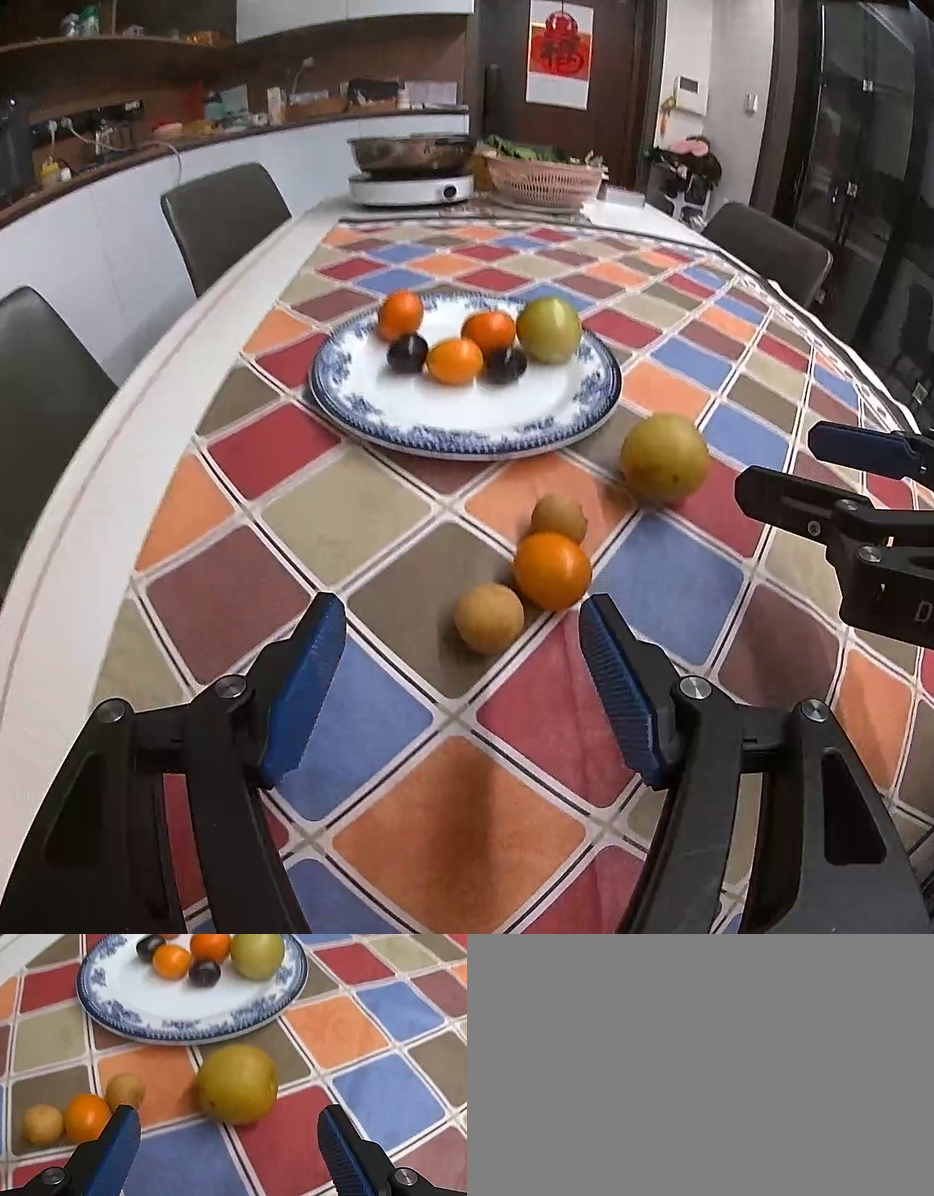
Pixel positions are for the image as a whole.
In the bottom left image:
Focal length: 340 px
Query: How wide is the large yellow pear @ (237, 1083), for grasping purposes, in cm?
Result: 4.8
